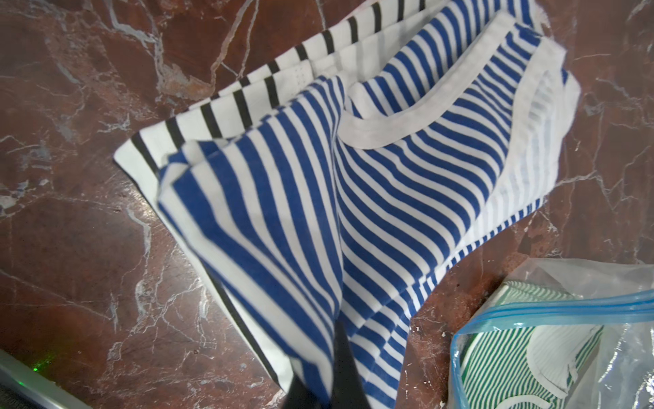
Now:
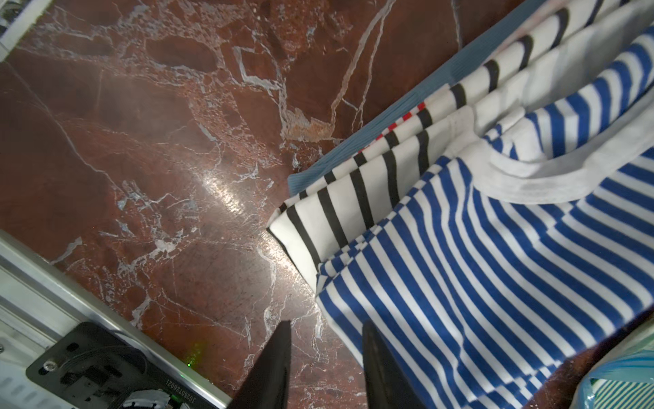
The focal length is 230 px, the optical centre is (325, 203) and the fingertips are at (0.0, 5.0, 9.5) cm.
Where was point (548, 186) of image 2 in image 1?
[387, 131]
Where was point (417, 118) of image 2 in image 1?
[266, 66]
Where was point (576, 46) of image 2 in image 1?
[390, 35]
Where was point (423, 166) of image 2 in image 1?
[274, 104]
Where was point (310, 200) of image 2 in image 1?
[157, 127]
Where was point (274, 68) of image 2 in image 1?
[149, 22]
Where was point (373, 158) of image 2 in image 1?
[225, 95]
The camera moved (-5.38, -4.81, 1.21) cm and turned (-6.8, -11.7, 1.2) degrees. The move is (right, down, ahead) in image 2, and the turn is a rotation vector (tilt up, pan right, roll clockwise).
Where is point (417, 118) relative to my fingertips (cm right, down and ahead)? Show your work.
In image 1: (266, 66)
Lens distortion: small
With the camera's turn undone = (266, 66) rotated by (6.8, 11.7, -1.2) degrees = (308, 32)
Shift in x = 308 - 417 = -109 px
Pixels from centre = 308 - 325 = -17 px
Depth = (focal length * move right - pixels from centre * move ahead) / shift = (230 * (-5.38) - (-17) * 1.21) / (-109) = (-1237.4 - (-20.57)) / (-109) = -1216.83 / (-109) = 11.2 cm
Right of the camera: about 4.5 cm
Down from the camera: about -3.9 cm
Offset = (right, down, depth) - fingertips = (4.5, -3.9, 11.2) - (0.0, 5.0, 9.5) = (4.5, -8.9, 1.7) cm
Between the fingers? no
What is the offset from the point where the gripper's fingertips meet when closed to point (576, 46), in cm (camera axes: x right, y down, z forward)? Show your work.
In image 1: (390, 35)
Lens distortion: small
With the camera's turn undone = (390, 35) rotated by (6.8, 11.7, -1.2) degrees = (451, -32)
Shift in x = 451 - 576 = -125 px
Pixels from centre = 451 - 325 = 126 px
Depth = (focal length * move right - pixels from centre * move ahead) / shift = (230 * (-5.38) - 126 * 1.21) / (-125) = (-1237.4 - 152.46) / (-125) = -1389.86 / (-125) = 11.1 cm
Right of the camera: about 12.2 cm
Down from the camera: about -7.1 cm
Offset = (right, down, depth) - fingertips = (12.2, -7.1, 11.1) - (0.0, 5.0, 9.5) = (12.2, -12.1, 1.6) cm
Between the fingers? no
